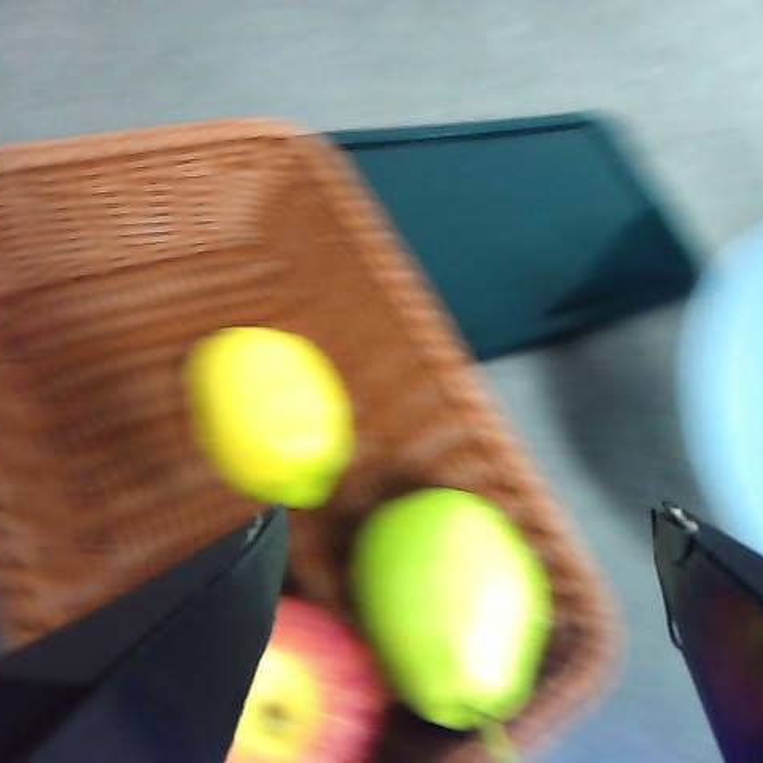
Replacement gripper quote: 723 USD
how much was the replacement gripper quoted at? It was quoted at 723 USD.
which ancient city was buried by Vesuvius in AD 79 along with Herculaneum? Pompeii was buried in that eruption.
What is the lateral distance, with direction, from the gripper tips to the lemon near x=272, y=414? Left by 0.078 m
Does the brown wicker basket near x=81, y=286 appear on the left or right relative to the tool tip? Left
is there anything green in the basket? Yes, there's a green fruit in it.
Going 0.3 m along the direction the fingers point: short of the brown wicker basket near x=81, y=286 still? Write 1 for yes and 0 for no. 0
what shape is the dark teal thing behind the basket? It looks like a flat rectangle.
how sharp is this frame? Blurry, looks like motion blur.
Depth estimate for the lemon near x=272, y=414, please. About 0.282 m
